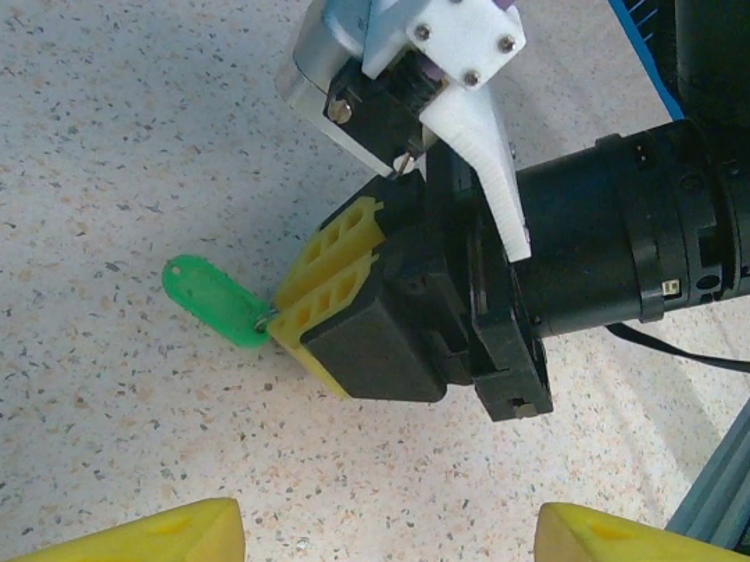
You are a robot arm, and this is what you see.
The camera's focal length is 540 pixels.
1. Along whichever side is longest, how long is the green tag located at (200, 287)? Use cm. Return JSON.
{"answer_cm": 4.9}
